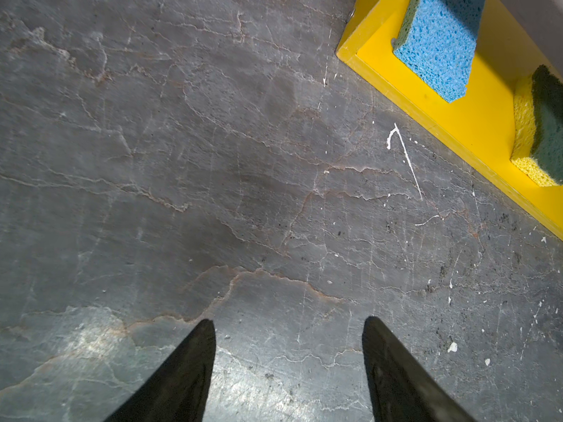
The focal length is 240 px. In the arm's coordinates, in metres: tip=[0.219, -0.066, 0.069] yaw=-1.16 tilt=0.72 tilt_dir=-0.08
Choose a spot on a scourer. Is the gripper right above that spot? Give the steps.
Scourer: pixel (542, 155)
Going straight down, the gripper lands at: (250, 301)
Offset right in the picture ≈ 0.292 m
Offset up in the picture ≈ 0.114 m
Picture right, in the arm's axes = (cos(yaw), sin(yaw)) = (cos(-1.16), sin(-1.16)) = (0.399, -0.917)
Picture up, in the arm's axes = (-sin(yaw), cos(yaw)) = (0.917, 0.399)
Move = offset right * picture right + offset up * picture up = 0.292 * (0.399, -0.917) + 0.114 * (0.917, 0.399) = (0.221, -0.222) m
New position = tip + move = (0.219, -0.066) + (0.221, -0.222) = (0.440, -0.288) m
Length of the move = sqrt(0.221^2 + (-0.222)^2) = 0.313 m
Lined up (within 0.02 m)? 0.313 >= 0.02, so no
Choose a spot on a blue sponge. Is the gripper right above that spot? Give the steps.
Blue sponge: pixel (435, 44)
Going straight down, the gripper lands at: (250, 301)
Offset right in the picture ≈ 0.149 m
Offset up in the picture ≈ 0.191 m
Picture right, in the arm's axes = (cos(yaw), sin(yaw)) = (cos(-1.16), sin(-1.16)) = (0.399, -0.917)
Picture up, in the arm's axes = (-sin(yaw), cos(yaw)) = (0.917, 0.399)
Move = offset right * picture right + offset up * picture up = 0.149 * (0.399, -0.917) + 0.191 * (0.917, 0.399) = (0.235, -0.060) m
New position = tip + move = (0.219, -0.066) + (0.235, -0.060) = (0.454, -0.126) m
Length of the move = sqrt(0.235^2 + (-0.060)^2) = 0.243 m
Lined up (within 0.02 m)? 0.243 >= 0.02, so no
